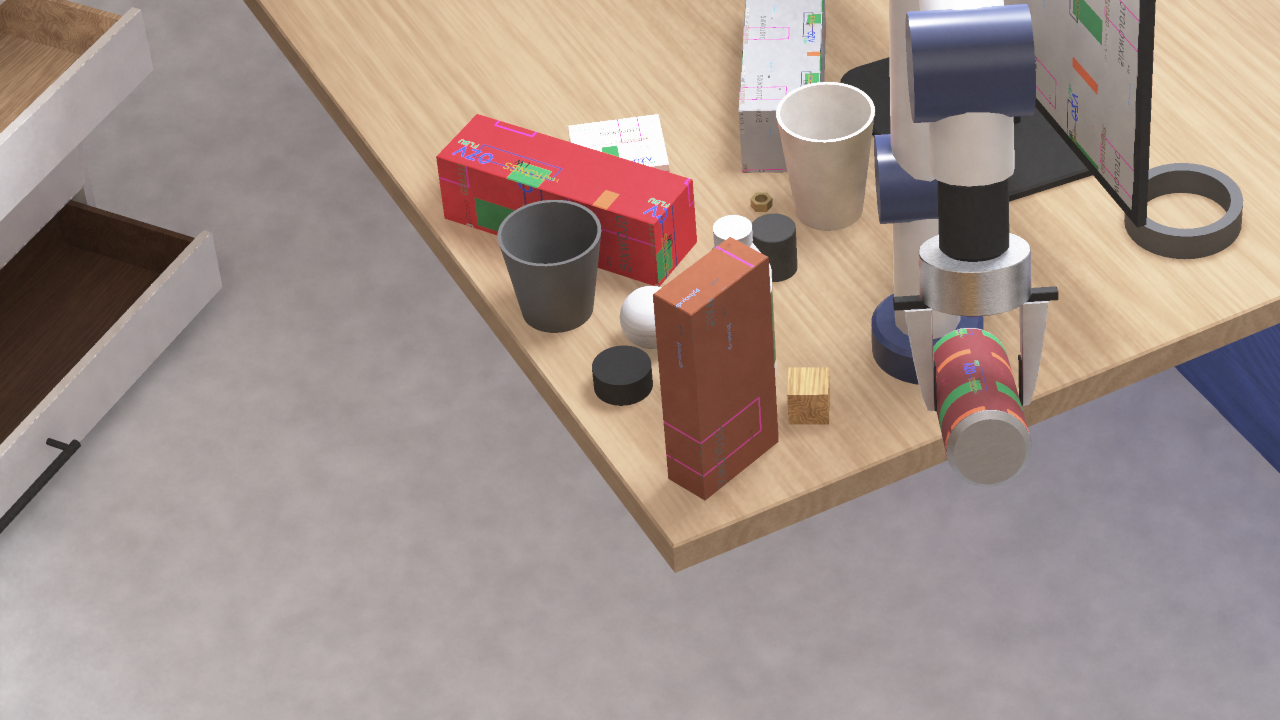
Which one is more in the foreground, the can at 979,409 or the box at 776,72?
the can
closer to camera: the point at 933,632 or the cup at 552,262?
the cup at 552,262
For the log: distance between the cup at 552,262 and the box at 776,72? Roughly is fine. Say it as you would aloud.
twenty-seven centimetres
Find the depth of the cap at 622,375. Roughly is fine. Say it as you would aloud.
two hundred sixty-five centimetres
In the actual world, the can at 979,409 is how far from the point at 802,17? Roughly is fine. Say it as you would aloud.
ninety centimetres
